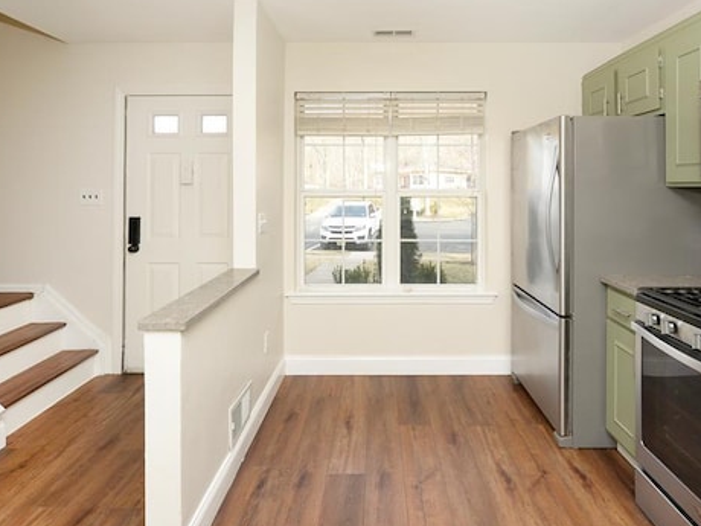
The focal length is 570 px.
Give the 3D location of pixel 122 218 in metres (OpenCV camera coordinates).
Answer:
(-1.65, -0.32, 4.30)

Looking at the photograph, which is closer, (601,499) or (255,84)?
(601,499)

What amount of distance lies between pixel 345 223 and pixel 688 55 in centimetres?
251

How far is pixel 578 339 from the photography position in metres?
2.88

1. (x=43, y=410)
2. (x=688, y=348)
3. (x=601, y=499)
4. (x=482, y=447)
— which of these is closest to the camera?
(x=688, y=348)

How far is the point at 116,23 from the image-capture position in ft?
12.5

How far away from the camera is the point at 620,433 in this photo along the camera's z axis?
2.63 m

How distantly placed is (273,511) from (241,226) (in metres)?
1.58

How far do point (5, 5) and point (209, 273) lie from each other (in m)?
2.02

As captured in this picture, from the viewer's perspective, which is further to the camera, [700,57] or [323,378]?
[323,378]

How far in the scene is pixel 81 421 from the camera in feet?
11.4

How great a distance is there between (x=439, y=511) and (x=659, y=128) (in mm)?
2164

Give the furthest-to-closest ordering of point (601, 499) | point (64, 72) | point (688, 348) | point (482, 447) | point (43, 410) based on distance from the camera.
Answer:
point (64, 72), point (43, 410), point (482, 447), point (601, 499), point (688, 348)

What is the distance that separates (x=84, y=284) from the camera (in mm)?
4346

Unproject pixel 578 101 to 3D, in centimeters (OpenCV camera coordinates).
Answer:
(167, -118, 403)

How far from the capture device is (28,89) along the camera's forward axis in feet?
14.2

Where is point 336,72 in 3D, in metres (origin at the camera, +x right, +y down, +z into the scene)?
(-0.10, -1.39, 4.18)

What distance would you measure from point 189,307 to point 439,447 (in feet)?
5.08

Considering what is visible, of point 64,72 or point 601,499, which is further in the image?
point 64,72

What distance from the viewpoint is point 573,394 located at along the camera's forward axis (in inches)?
114

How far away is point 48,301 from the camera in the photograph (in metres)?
4.36

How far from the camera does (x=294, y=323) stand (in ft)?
14.1

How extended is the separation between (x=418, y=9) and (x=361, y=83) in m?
0.85
